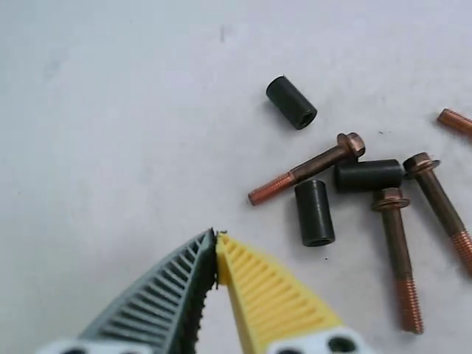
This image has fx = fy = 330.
How long is it, the sleeve? No need to be exact. Reply in plain English.
Tip to tip, the sleeve measures about 4 cm.
Compute the depth of the sleeve in camera coordinates. No need to be exact. Reply in plain English.
The distance from the camera to the sleeve comes out to 18 cm.
Can you tell how far the bolt is from the camera? No need to be exact. Reply in plain English.
Along the camera's viewing axis, the bolt is 20 cm out.
